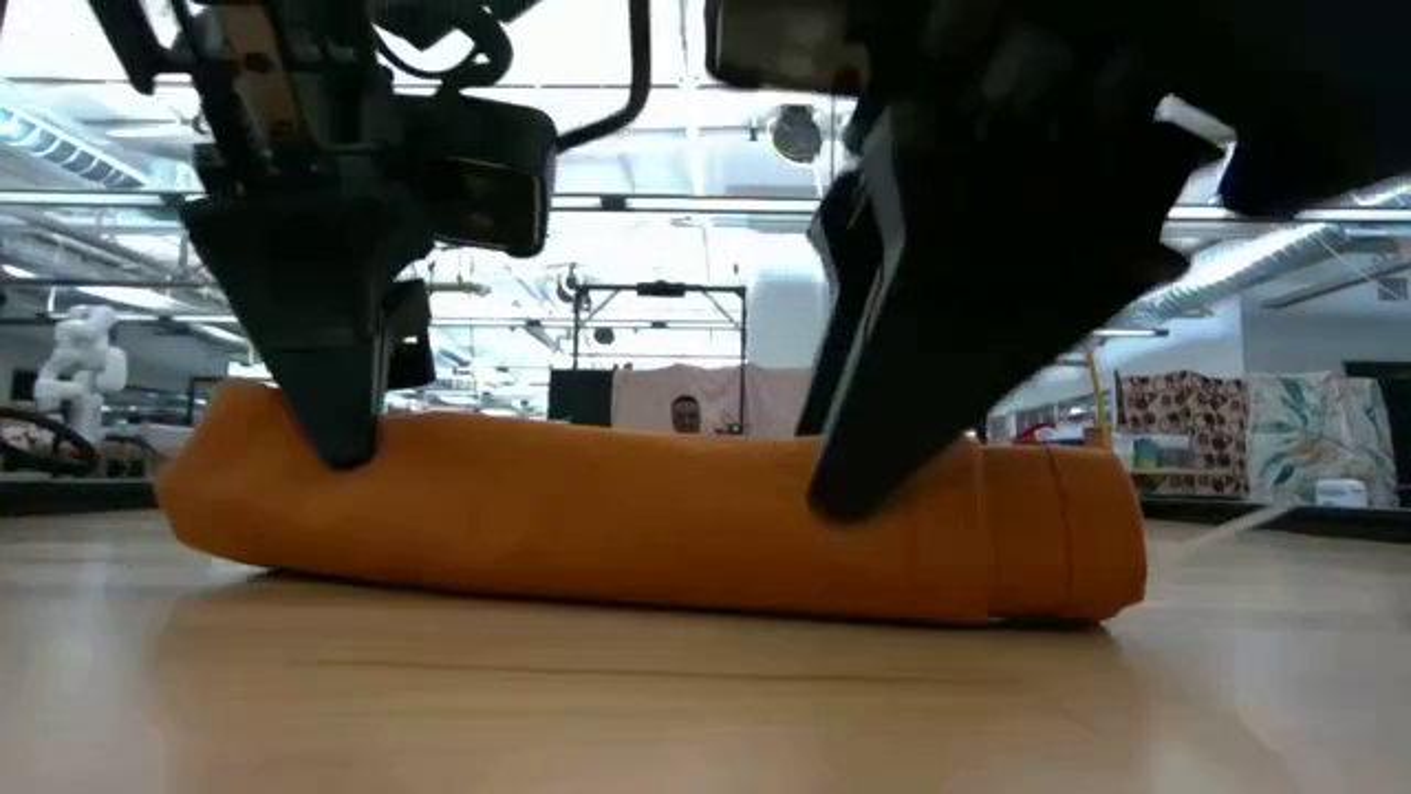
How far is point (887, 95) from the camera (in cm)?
20.0
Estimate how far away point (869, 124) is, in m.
0.20
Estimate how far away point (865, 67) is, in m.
0.18
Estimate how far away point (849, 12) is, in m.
0.16
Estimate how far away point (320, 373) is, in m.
0.20
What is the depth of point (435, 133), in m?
0.24
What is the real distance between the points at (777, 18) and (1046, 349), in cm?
9.6
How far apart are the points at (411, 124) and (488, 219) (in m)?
0.04
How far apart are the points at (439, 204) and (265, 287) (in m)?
0.08
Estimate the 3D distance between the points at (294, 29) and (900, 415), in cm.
18.2
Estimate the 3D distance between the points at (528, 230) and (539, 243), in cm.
0.6
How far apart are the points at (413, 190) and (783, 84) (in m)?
0.14
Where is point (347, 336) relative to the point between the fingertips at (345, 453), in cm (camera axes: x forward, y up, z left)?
0.4, 3.3, 0.1
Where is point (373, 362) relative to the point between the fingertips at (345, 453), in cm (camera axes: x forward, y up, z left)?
2.1, 2.6, 0.2
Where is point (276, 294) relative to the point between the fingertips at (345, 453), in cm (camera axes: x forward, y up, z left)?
0.3, 4.5, 2.1
